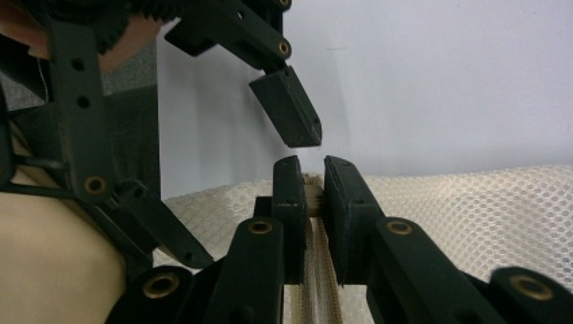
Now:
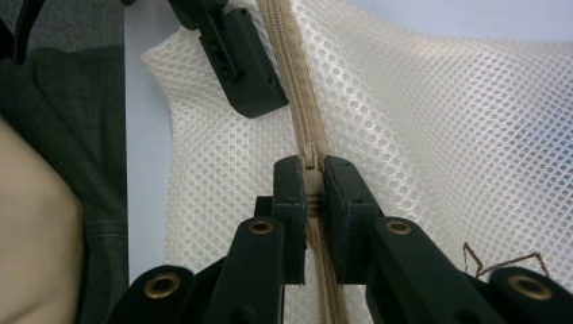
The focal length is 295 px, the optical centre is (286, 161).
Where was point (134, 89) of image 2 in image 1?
[170, 194]
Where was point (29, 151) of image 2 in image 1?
[77, 220]
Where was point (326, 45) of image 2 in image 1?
hidden
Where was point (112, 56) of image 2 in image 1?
[148, 104]
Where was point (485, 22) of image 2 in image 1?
[551, 108]
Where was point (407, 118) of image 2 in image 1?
[444, 240]
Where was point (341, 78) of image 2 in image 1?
hidden
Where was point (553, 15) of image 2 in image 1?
out of view
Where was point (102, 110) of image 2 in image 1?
[139, 165]
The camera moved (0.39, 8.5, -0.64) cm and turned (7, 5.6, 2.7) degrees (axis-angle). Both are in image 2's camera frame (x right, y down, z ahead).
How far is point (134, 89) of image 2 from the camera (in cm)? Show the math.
Match in image 1: (170, 194)
Lens distortion: small
Corrected for the turn = (170, 194) rotated by (-7, -5.6, -2.7) degrees = (135, 240)
Parallax in y = 240 - 89 = 151 px
Pixels from centre = 240 - 161 = 79 px
Depth = (focal length * move down - pixels from centre * move ahead) / parallax = (295 * 8.5 - 79 * (-0.64)) / 151 = (2507.5 - (-50.56)) / 151 = 2558.06 / 151 = 16.9 cm
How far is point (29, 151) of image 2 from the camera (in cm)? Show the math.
Match in image 1: (77, 220)
Lens distortion: small
Corrected for the turn = (77, 220) rotated by (-7, -5.6, -2.7) degrees = (26, 277)
Parallax in y = 277 - 151 = 126 px
Pixels from centre = 277 - 161 = 116 px
Depth = (focal length * move down - pixels from centre * move ahead) / parallax = (295 * 8.5 - 116 * (-0.64)) / 126 = (2507.5 - (-74.24)) / 126 = 2581.74 / 126 = 20.5 cm
